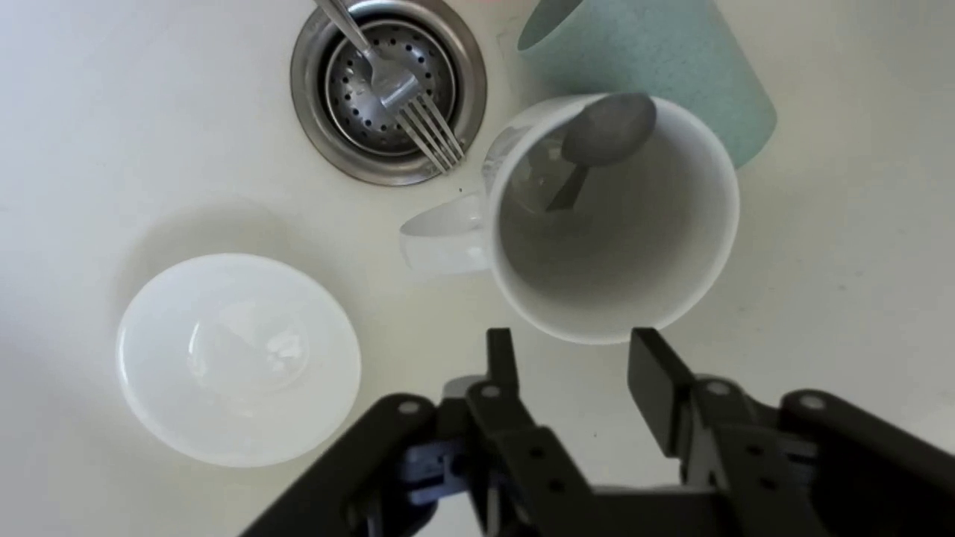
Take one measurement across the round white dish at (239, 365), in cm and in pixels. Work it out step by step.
True size: about 14.2 cm
Opposite edges: (116, 360), (361, 360)
Size in the image = 361 - 116 = 245 px
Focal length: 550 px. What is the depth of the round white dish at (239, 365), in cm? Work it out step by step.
Depth = focal length * true size / size in the image = 550 * 14.2 / 245 = 31.9 cm
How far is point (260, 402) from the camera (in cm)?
35.2
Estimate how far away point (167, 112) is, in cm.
31.7
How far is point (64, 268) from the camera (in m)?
0.322
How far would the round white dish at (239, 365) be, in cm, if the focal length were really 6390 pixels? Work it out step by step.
Depth = focal length * true size / size in the image = 6390 * 14.2 / 245 = 370.4 cm
